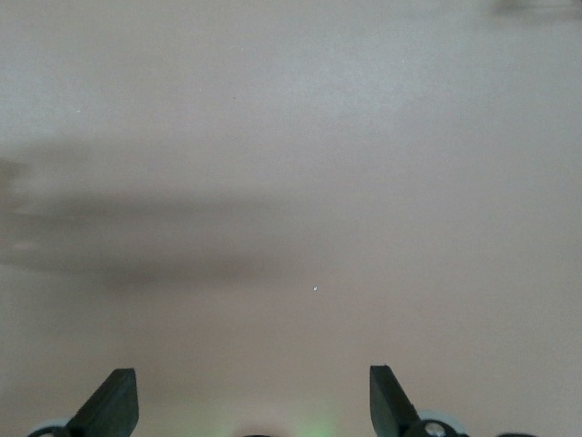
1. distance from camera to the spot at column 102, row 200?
Roughly 598 mm.
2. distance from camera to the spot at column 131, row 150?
Roughly 582 mm.
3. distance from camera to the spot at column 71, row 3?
Roughly 538 mm.
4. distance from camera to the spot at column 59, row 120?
Roughly 572 mm.
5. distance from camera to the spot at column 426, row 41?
Roughly 549 mm.
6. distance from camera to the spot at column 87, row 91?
Roughly 563 mm.
